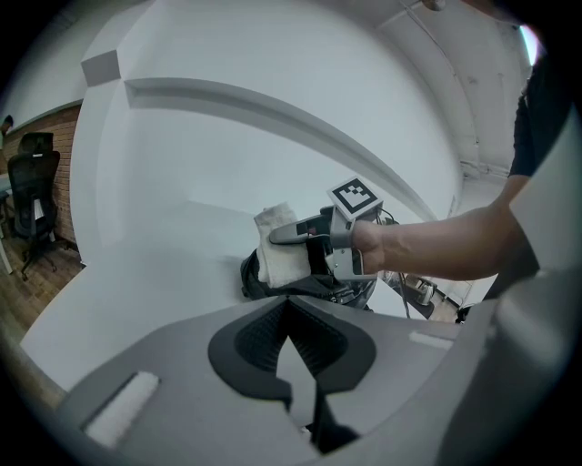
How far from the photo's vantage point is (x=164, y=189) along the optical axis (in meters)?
0.710

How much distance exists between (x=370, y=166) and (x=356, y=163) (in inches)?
7.10

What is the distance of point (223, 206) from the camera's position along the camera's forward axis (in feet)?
2.871

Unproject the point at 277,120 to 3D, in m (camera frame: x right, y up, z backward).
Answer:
(-0.078, 0.737, -0.757)

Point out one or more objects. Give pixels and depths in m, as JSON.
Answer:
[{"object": "cloth", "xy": [278, 253], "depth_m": 0.236}]

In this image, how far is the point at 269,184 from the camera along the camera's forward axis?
2.979 ft

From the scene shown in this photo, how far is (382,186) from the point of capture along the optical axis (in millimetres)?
1194

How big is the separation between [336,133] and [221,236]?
0.961 m

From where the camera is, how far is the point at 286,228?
228mm

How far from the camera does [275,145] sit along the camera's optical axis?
2.689 ft

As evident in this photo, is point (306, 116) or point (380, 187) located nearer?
point (306, 116)

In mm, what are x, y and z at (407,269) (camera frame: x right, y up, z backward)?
(174, -55, -162)

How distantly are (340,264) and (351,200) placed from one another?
0.093 m

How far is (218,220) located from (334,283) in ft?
1.943

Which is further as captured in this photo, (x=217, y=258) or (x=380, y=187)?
(x=380, y=187)

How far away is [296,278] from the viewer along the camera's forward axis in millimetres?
227

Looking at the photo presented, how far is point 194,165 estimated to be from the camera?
2.362ft
